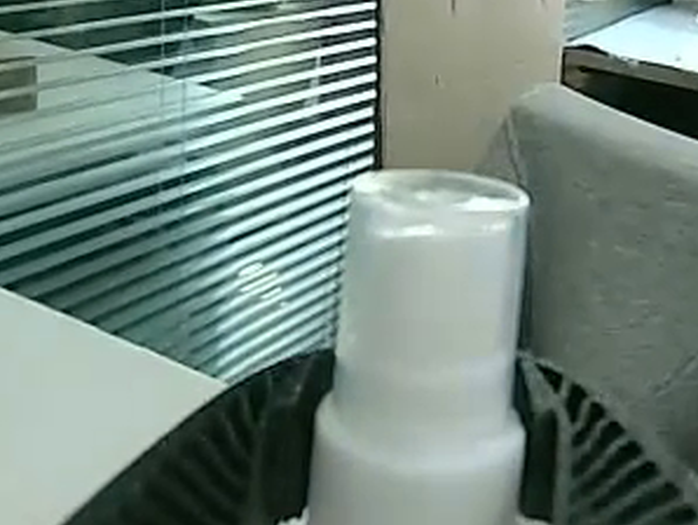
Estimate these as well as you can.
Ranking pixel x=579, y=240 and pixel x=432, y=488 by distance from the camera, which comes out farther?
pixel x=579, y=240

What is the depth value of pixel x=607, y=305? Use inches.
20.4

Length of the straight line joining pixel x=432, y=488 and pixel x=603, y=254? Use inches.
16.1

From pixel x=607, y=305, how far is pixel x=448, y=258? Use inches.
16.6

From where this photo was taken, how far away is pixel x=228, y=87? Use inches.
48.7

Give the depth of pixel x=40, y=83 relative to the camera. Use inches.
40.8

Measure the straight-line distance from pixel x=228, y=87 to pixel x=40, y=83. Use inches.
10.0

